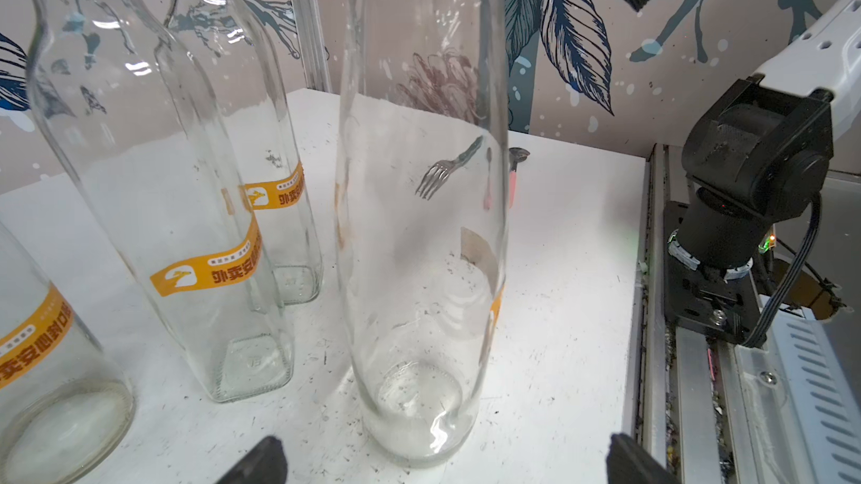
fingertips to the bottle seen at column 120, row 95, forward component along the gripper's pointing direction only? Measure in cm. Roughly 8.1 centimeters ahead of the tips.
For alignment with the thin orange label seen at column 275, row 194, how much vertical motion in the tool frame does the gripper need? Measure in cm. Looks like 0.8 centimeters up.
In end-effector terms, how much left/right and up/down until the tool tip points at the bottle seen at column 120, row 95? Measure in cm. 12.1 centimeters left and 7.6 centimeters up should do it.
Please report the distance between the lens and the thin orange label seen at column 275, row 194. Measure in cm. Around 24.6 centimeters.
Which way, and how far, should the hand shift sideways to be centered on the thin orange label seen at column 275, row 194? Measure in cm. Around 11.6 centimeters left.
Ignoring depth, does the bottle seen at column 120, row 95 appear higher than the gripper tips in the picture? Yes.
